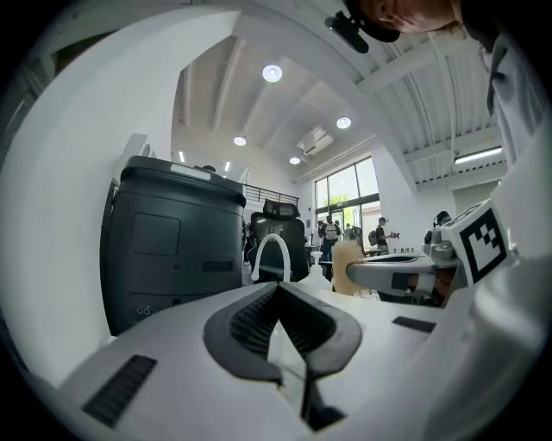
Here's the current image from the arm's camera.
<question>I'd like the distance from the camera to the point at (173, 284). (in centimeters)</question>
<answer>32.4 cm from the camera.</answer>
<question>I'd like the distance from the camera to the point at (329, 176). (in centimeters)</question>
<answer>606.6 cm from the camera.</answer>
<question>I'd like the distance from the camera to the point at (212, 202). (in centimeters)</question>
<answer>44.9 cm from the camera.</answer>
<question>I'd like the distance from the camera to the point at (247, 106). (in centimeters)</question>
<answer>386.4 cm from the camera.</answer>
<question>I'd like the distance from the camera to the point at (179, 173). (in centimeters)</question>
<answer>32.6 cm from the camera.</answer>
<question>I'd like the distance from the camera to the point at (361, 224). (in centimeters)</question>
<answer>451.4 cm from the camera.</answer>
